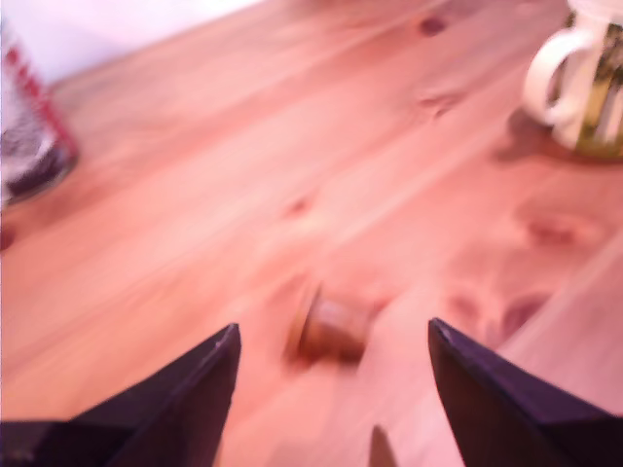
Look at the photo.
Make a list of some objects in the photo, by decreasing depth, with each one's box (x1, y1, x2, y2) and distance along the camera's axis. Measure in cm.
red and silver can: [0, 18, 77, 205]; 29.6 cm
white mug: [523, 0, 623, 161]; 25.2 cm
small brown wooden block: [286, 283, 378, 362]; 18.0 cm

